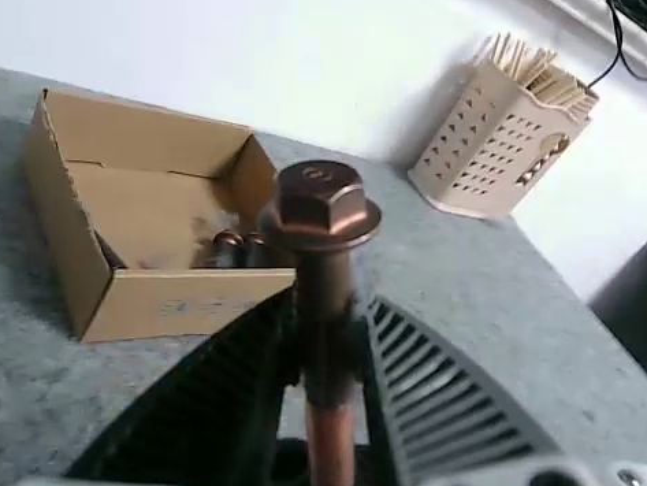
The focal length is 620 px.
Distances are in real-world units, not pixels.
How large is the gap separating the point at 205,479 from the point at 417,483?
0.093 ft

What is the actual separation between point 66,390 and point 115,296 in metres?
0.045

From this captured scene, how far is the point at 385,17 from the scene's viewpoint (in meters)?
0.545

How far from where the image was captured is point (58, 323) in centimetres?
30.8

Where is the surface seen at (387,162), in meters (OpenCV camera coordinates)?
(0.071, -0.089, 0.674)

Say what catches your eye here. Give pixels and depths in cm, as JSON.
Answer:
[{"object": "bolt", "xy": [322, 227], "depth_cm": 10.6}]

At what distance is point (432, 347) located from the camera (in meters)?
0.109

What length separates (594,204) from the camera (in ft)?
2.799

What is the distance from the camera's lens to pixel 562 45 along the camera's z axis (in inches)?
25.16

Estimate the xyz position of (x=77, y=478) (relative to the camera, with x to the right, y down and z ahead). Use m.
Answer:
(-0.031, 0.030, 0.082)

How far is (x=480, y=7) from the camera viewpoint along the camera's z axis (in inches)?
22.75

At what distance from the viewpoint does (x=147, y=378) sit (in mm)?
309

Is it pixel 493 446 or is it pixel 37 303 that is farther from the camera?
pixel 37 303

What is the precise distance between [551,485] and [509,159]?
1.920 feet

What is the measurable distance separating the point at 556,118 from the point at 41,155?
0.473 metres

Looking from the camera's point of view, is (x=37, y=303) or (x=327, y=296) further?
(x=37, y=303)

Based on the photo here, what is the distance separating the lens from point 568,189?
802 millimetres

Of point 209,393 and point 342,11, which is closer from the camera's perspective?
point 209,393
